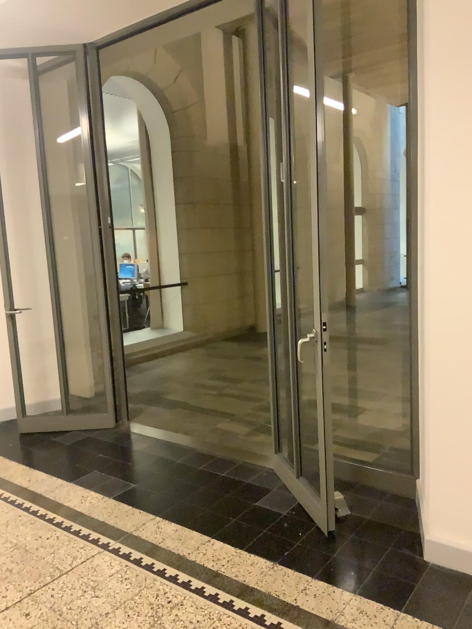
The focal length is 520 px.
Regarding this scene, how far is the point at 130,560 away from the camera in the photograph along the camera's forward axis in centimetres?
256

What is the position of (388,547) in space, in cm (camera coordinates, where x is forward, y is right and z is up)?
(255, 75, -117)

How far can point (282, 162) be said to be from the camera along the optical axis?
10.5 feet

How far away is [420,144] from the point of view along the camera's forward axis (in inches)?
89.1

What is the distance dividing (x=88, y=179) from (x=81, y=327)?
4.01ft

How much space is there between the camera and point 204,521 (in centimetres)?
288

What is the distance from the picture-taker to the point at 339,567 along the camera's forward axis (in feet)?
7.93

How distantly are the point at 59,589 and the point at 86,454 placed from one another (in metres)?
1.52

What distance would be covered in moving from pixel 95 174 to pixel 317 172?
2336mm

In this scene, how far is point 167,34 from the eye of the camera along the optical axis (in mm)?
3945

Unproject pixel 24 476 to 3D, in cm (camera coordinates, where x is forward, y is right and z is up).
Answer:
(355, -142, -115)

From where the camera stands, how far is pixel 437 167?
2.23 metres

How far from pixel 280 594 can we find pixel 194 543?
1.88 feet

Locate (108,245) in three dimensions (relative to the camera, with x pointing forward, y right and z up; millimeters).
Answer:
(4266, -1031, 503)

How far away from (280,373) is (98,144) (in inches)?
92.1

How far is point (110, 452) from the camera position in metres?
3.88

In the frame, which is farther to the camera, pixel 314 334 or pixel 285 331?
pixel 285 331

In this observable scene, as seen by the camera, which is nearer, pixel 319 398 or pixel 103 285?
pixel 319 398

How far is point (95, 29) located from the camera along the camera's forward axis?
4031 mm

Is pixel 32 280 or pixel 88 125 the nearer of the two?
pixel 88 125

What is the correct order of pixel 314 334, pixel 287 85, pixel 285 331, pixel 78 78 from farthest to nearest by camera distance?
pixel 78 78 > pixel 285 331 > pixel 287 85 > pixel 314 334

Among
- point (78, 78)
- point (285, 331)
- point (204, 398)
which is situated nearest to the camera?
point (285, 331)

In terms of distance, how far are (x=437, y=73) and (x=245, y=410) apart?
319cm
